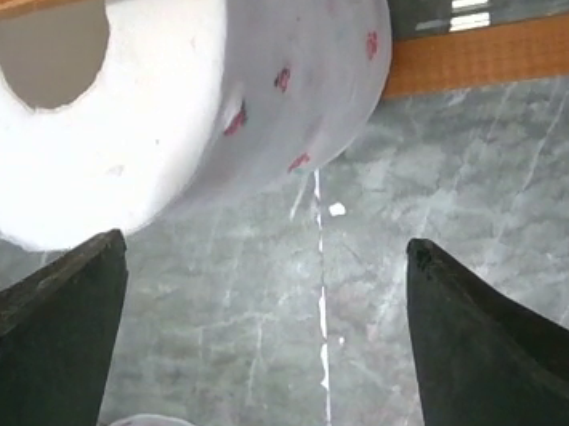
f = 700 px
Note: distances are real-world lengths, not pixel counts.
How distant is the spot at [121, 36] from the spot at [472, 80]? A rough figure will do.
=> Looks like 130 mm.
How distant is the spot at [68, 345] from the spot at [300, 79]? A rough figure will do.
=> Looks like 97 mm.
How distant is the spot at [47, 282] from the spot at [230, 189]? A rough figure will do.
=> Looks like 80 mm.
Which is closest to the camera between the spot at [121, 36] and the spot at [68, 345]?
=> Should be the spot at [68, 345].
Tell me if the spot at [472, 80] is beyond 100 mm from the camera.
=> Yes
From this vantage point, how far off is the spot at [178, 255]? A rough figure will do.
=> I'd estimate 343 mm.
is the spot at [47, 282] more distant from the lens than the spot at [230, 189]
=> No
